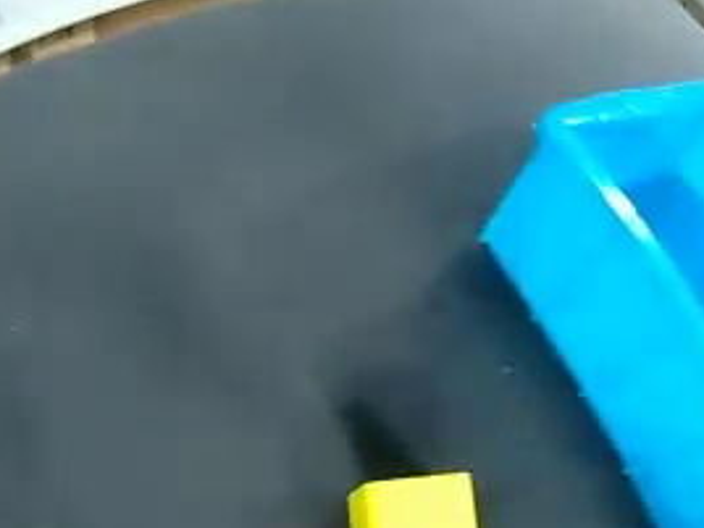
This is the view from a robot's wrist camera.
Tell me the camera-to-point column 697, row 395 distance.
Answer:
Approx. 0.141m
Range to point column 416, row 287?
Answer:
Approx. 0.208m
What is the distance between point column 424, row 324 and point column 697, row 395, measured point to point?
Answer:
Approx. 0.099m
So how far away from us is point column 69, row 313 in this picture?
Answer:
Approx. 0.178m
